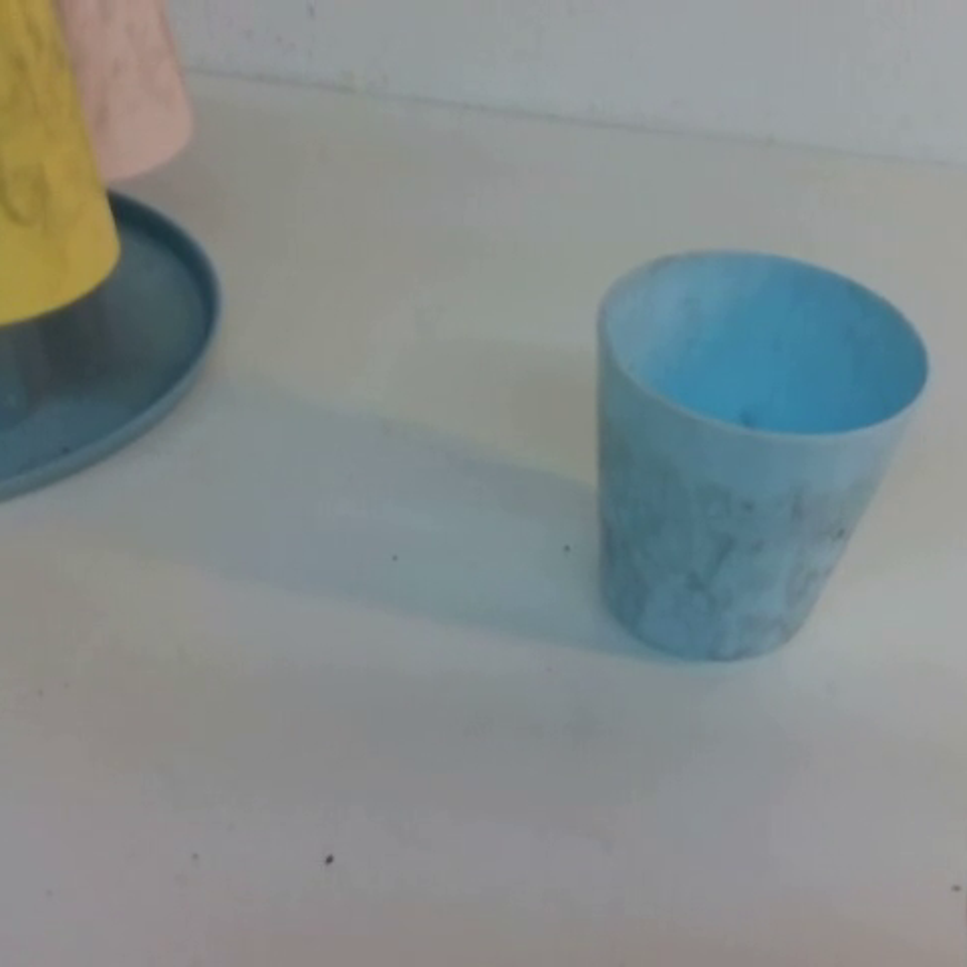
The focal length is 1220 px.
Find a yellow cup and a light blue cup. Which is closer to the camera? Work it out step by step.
Yellow cup: at (9, 182), depth ≈ 28.9 cm
Light blue cup: at (754, 452), depth ≈ 25.9 cm
Depths: 25.9 < 28.9
Closer to the camera: light blue cup
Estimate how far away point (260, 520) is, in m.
0.347
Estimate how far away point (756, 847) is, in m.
0.285
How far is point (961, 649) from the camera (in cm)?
33.8
